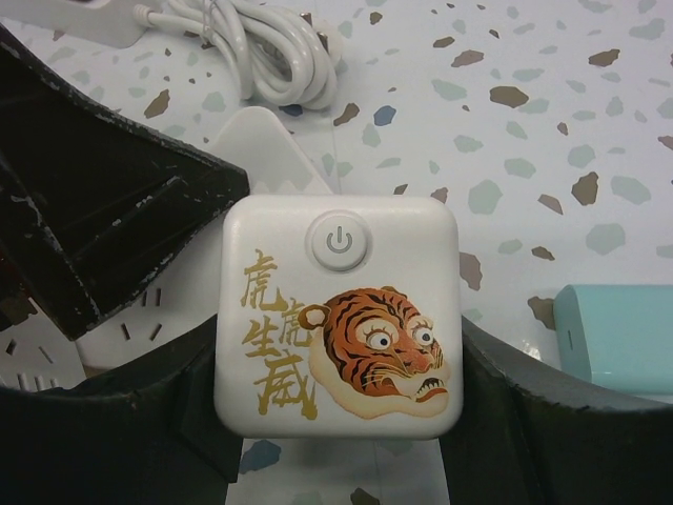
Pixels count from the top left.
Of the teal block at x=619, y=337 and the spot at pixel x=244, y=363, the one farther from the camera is the teal block at x=619, y=337.
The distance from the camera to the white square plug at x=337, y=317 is 0.095 meters.
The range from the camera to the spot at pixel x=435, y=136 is 0.230 meters.
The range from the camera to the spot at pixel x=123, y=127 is 0.116 meters.
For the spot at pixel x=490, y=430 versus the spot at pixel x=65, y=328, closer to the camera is the spot at pixel x=490, y=430.
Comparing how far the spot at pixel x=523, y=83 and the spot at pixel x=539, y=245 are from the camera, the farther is the spot at pixel x=523, y=83.
